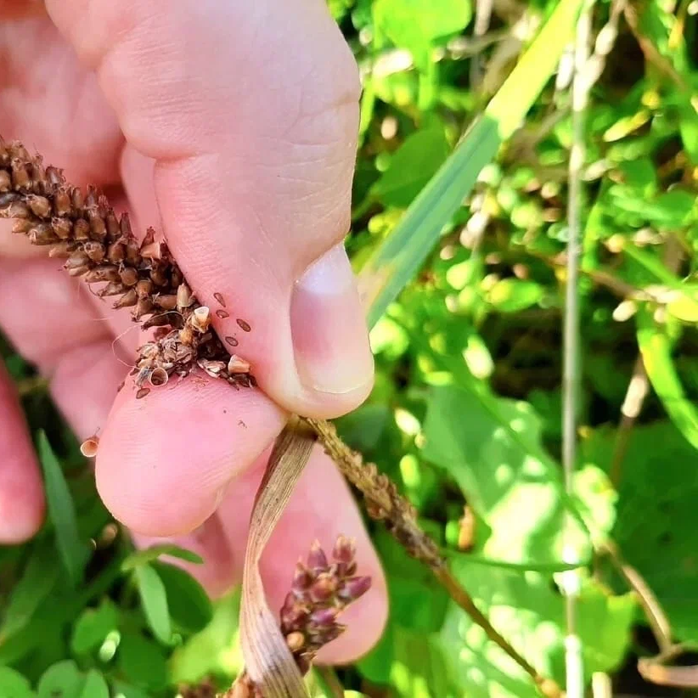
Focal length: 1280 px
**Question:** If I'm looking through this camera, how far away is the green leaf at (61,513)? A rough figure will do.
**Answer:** approx. 21 centimetres

